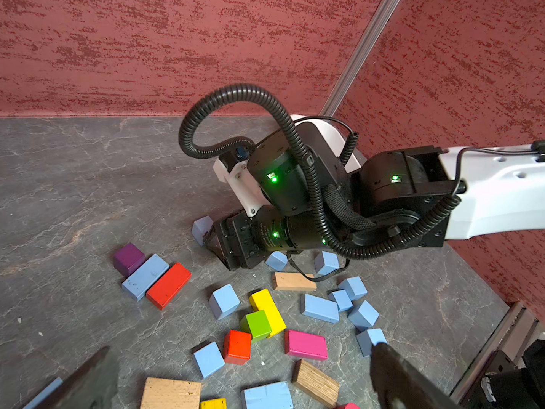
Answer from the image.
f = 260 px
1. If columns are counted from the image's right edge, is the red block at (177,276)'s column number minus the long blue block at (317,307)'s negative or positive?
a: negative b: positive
b
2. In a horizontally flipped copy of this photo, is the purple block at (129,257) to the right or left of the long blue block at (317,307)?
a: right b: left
a
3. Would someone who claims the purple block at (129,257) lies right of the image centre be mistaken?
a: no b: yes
b
